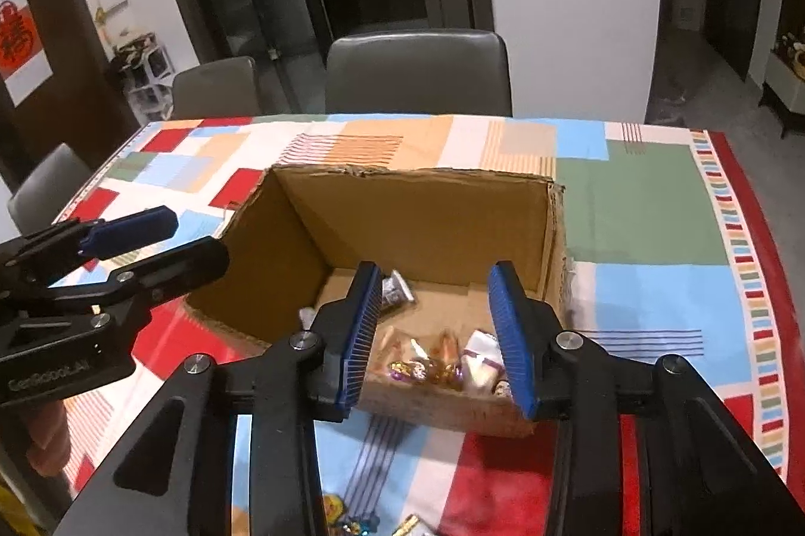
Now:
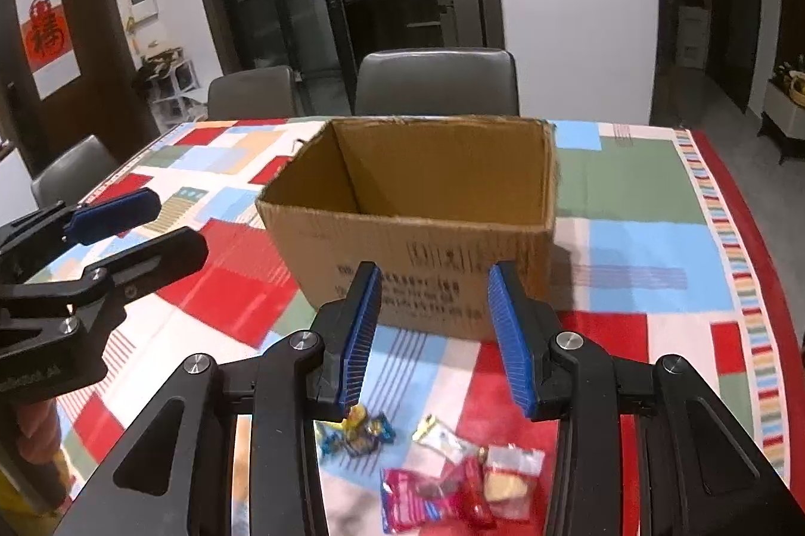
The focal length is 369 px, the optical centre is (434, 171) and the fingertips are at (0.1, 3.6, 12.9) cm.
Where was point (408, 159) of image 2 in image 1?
[372, 212]
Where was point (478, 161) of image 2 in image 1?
[461, 218]
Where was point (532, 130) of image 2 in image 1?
[531, 189]
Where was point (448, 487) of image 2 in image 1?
out of view
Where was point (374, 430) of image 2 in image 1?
[352, 529]
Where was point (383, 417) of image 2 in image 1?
[361, 517]
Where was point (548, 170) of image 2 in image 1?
[550, 238]
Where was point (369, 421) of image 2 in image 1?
[347, 520]
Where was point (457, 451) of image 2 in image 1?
out of view
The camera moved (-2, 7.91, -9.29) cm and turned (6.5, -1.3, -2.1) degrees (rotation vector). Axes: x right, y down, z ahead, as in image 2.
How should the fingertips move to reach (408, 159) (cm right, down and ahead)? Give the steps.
Match in image 1: (372, 212)
Lens distortion: small
Without the rotation = (372, 212) rotated by (-6.5, 1.3, 2.1) degrees = (377, 253)
Disparity in y = 253 - 159 = 94 px
Pixels from centre = 253 - 171 = 82 px
Depth = (focal length × move down - pixels from centre × move ahead) / disparity = (369 × 7.91 - 82 × (-9.29)) / 94 = (2918.79 - (-761.78)) / 94 = 3680.57 / 94 = 39.2 cm
Right of the camera = (x - centre x) × depth / focal length = (408 - 434) × 39.2 / 369 = -2.8 cm
Down from the camera = (y - centre y) × depth / focal length = (159 - 171) × 39.2 / 369 = -1.3 cm
From the fingertips = (right, down, depth) - fingertips = (-2.8, -1.3, 39.2) - (0.1, 3.6, 12.9) = (-2.9, -4.9, 26.3) cm
Is that point where the fingertips would close? no
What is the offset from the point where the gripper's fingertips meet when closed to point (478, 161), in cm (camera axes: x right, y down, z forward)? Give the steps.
Match in image 1: (461, 218)
Lens distortion: small
Without the rotation = (461, 218) rotated by (-6.5, 1.3, 2.1) degrees = (468, 263)
Disparity in y = 263 - 161 = 102 px
Pixels from centre = 263 - 171 = 92 px
Depth = (focal length × move down - pixels from centre × move ahead) / disparity = (369 × 7.91 - 92 × (-9.29)) / 102 = (2918.79 - (-854.68)) / 102 = 3773.47 / 102 = 37.0 cm
Right of the camera = (x - centre x) × depth / focal length = (478 - 434) × 37.0 / 369 = 4.4 cm
Down from the camera = (y - centre y) × depth / focal length = (161 - 171) × 37.0 / 369 = -1.0 cm
From the fingertips = (right, down, depth) - fingertips = (4.4, -1.0, 37.0) - (0.1, 3.6, 12.9) = (4.3, -4.6, 24.1) cm
Is that point where the fingertips would close? no
